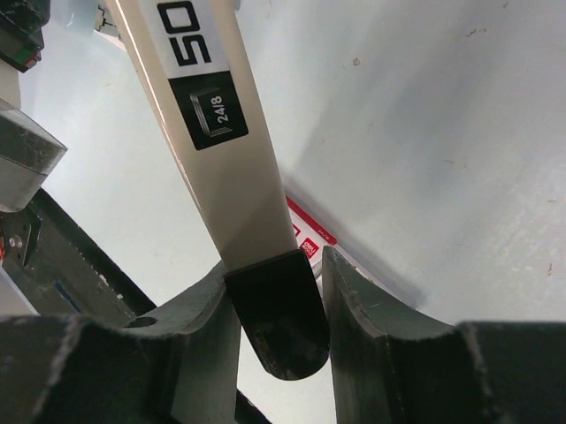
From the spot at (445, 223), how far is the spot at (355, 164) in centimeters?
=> 5.8cm
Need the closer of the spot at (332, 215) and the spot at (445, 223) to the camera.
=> The spot at (445, 223)
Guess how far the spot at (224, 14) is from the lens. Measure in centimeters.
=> 7.8cm
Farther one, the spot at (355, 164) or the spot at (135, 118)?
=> The spot at (135, 118)
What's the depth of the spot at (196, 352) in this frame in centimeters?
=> 6.5cm
